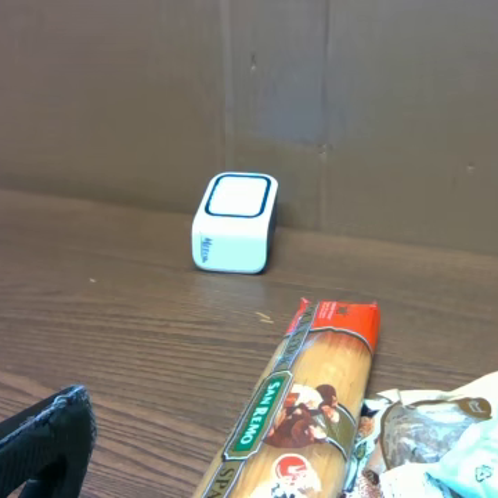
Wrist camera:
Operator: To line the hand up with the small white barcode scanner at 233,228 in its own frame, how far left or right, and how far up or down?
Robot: It's 3.6 inches left and 4.9 inches down in the gripper's frame.
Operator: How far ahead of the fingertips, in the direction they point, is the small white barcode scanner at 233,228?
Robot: 16.1 inches along the approach axis.
